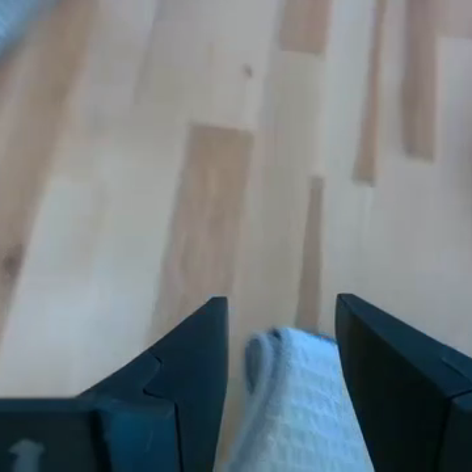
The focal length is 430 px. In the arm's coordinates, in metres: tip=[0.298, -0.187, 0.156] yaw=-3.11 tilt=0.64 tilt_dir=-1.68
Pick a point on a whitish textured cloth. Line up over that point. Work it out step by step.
Whitish textured cloth: pixel (302, 395)
Going straight down, the gripper lands at: (245, 336)
Offset right in the image ≈ 0.022 m
Offset up in the image ≈ -0.025 m
Image right, in the arm's axes = (cos(yaw), sin(yaw)) = (cos(-3.11), sin(-3.11)) = (-1.000, -0.032)
Image up, in the arm's axes = (-sin(yaw), cos(yaw)) = (0.032, -1.000)
Move = offset right × image right + offset up × image up = 0.022 × (-1.000, -0.032) + (-0.025) × (0.032, -1.000) = (-0.023, 0.024) m
Goal = tip + move = (0.298, -0.187) + (-0.023, 0.024) = (0.275, -0.163) m
Length of the move = √((-0.023)² + 0.024²) = 0.033 m
Already lined up (within 0.02 m)? 0.033 ≥ 0.02, so no
